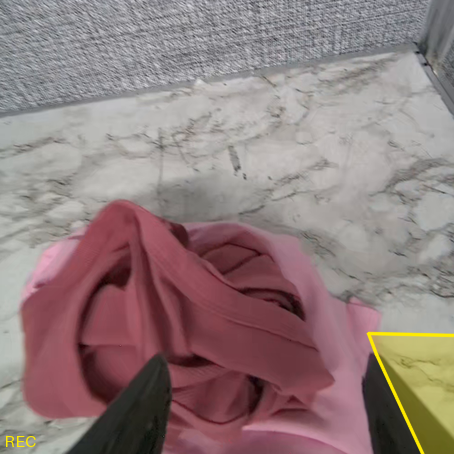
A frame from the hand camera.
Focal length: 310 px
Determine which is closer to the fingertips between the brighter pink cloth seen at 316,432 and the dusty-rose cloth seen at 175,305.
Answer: dusty-rose cloth
